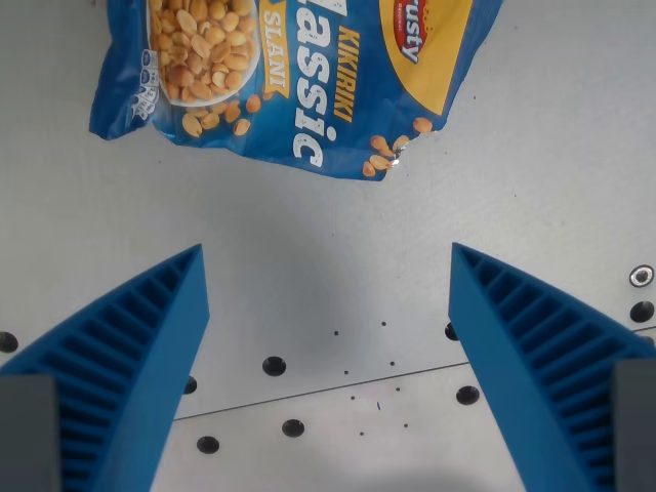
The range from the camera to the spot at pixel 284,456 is 0.509 metres.
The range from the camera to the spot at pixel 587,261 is 0.439 metres.
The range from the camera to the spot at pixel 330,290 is 0.446 metres.
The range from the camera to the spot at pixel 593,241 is 0.433 metres.
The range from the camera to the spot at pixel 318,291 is 0.446 metres.
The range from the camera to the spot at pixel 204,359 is 0.467 metres.
